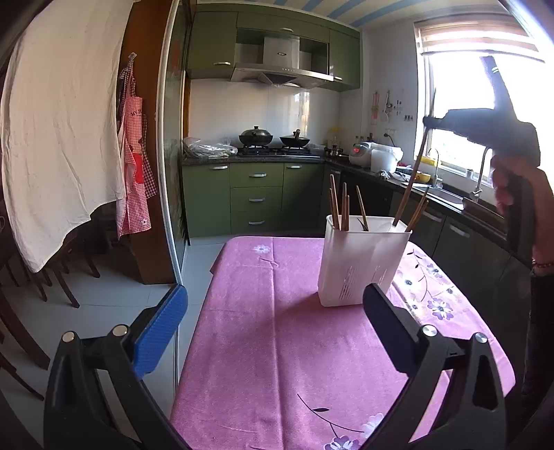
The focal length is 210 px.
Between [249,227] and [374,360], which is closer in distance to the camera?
[374,360]

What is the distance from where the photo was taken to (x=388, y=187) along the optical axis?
3.858 ft

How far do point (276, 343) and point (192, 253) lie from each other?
167.0 centimetres

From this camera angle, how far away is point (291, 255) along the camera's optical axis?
529 mm

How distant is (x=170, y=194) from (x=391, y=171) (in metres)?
1.562

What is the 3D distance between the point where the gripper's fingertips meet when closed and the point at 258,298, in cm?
27.5

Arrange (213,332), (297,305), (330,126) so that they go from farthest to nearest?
(330,126) → (297,305) → (213,332)

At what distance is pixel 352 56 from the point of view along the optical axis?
1.634 m

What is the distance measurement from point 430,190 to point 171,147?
72.51 inches

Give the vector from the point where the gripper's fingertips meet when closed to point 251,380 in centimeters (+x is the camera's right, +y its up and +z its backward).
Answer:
(-3.2, -17.1, -10.1)

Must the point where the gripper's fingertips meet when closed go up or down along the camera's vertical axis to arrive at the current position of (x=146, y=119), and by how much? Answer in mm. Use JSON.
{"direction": "up", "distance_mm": 634}

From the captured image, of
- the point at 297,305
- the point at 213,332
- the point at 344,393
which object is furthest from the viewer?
the point at 297,305

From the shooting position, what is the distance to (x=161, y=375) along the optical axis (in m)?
0.756

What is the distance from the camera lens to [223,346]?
0.279 metres

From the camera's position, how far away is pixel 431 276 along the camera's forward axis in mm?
438

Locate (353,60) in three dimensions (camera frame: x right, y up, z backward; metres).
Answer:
(0.850, 1.801, -1.655)

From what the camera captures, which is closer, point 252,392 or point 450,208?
point 252,392

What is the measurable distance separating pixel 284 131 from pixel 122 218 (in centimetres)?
186.9

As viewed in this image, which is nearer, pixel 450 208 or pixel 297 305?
pixel 297 305

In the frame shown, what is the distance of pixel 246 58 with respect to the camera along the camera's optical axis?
1728mm

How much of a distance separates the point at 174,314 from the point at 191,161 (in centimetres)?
174.2

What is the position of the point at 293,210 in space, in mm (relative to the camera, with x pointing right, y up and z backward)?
(178, 160, -2040)

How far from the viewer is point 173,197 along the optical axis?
139.7 cm

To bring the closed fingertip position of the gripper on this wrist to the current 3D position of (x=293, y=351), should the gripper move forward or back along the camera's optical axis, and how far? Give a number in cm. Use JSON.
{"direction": "forward", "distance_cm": 14.8}

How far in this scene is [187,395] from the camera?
0.194 meters

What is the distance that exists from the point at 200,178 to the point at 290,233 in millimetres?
1021

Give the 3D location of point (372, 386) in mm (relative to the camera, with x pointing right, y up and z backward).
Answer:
(136, -223, -213)
